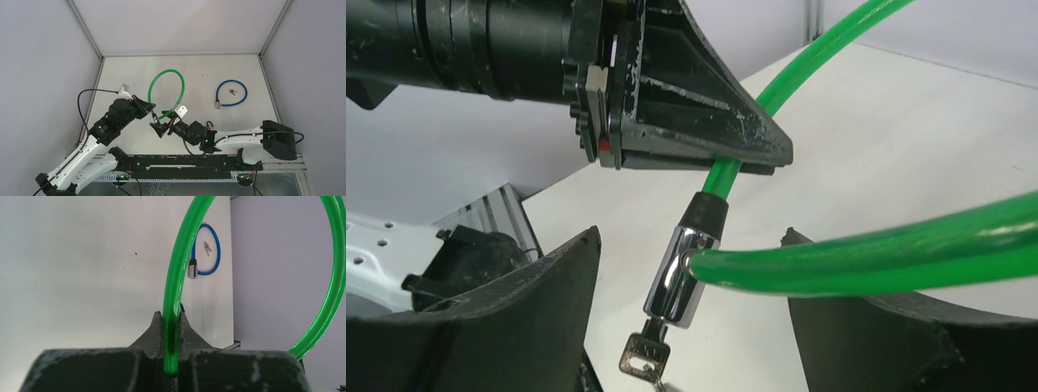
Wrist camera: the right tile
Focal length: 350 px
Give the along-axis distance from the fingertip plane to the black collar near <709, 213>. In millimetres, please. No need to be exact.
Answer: 7
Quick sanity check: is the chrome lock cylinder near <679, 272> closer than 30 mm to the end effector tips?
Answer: yes
